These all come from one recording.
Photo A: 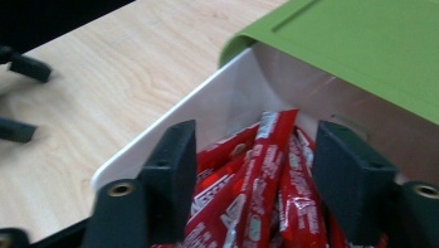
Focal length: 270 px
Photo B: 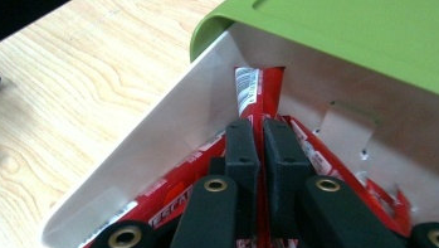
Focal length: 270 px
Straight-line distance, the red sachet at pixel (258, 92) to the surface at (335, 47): 1.6 inches.
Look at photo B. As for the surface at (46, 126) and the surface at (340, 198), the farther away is the surface at (46, 126).
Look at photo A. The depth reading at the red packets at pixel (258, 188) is 5.6 inches.
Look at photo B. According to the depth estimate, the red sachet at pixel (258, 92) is 5.0 inches from the camera.
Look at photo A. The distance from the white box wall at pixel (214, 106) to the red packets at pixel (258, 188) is 2.1 inches.
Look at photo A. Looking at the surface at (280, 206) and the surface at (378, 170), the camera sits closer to the surface at (378, 170).
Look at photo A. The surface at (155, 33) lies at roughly 15.6 inches from the camera.
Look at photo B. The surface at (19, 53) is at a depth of 13.5 inches.
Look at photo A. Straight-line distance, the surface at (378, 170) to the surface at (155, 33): 15.0 inches.
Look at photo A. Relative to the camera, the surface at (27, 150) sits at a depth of 11.0 inches.
